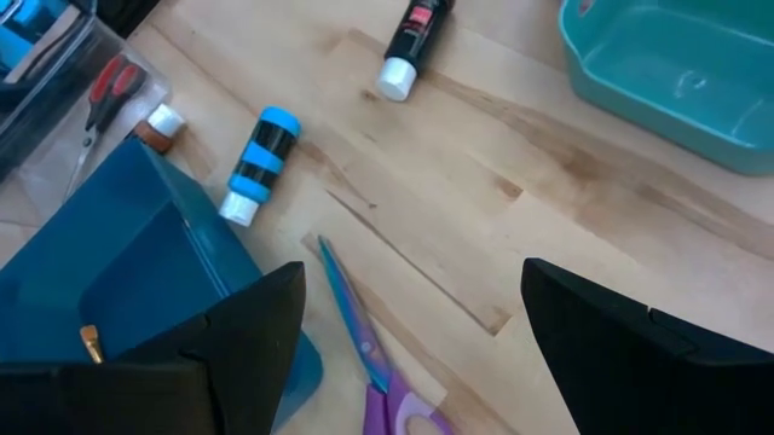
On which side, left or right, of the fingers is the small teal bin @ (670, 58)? right
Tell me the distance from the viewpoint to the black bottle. approximately 299 mm
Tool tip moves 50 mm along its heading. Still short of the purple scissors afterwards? yes
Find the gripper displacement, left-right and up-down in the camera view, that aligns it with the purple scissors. 5 mm to the left and 135 mm down
